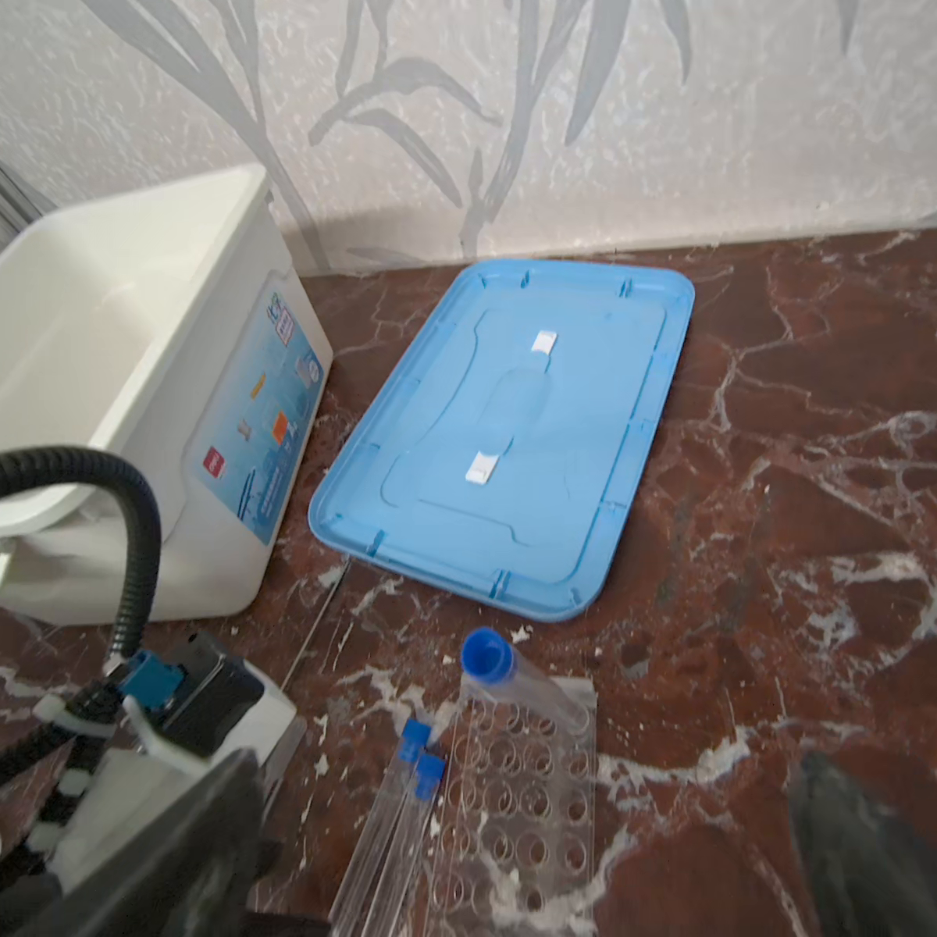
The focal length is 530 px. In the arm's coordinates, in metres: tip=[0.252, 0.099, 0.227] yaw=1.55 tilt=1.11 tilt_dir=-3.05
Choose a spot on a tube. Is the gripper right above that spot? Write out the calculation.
Tube: at (494, 665)
Spot straight below the gripper: (609, 846)
Gap right in the picture: about -0.022 m
Gap up in the picture: about 0.041 m
Picture right, in the arm's axes = (cos(yaw), sin(yaw)) = (cos(1.55), sin(1.55)) = (0.021, 1.000)
Picture up, in the arm's axes = (-sin(yaw), cos(yaw)) = (-1.000, 0.021)
Move = gap right * picture right + gap up * picture up = -0.022 * (0.021, 1.000) + 0.041 * (-1.000, 0.021) = (-0.041, -0.021) m
New position = tip + move = (0.252, 0.099) + (-0.041, -0.021) = (0.211, 0.078) m
Length of the move = sqrt((-0.041)^2 + (-0.021)^2) = 0.046 m
Lined up (within 0.02 m)? 0.046 >= 0.02, so no
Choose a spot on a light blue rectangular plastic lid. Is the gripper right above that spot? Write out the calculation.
Light blue rectangular plastic lid: at (510, 541)
Spot straight below the gripper: (609, 846)
Gap right in the picture: about -0.053 m
Gap up in the picture: about 0.173 m
Picture right, in the arm's axes = (cos(yaw), sin(yaw)) = (cos(1.55), sin(1.55)) = (0.021, 1.000)
Picture up, in the arm's axes = (-sin(yaw), cos(yaw)) = (-1.000, 0.021)
Move = gap right * picture right + gap up * picture up = -0.053 * (0.021, 1.000) + 0.173 * (-1.000, 0.021) = (-0.174, -0.049) m
New position = tip + move = (0.252, 0.099) + (-0.174, -0.049) = (0.078, 0.050) m
Length of the move = sqrt((-0.174)^2 + (-0.049)^2) = 0.181 m
Lined up (within 0.02 m)? 0.181 >= 0.02, so no
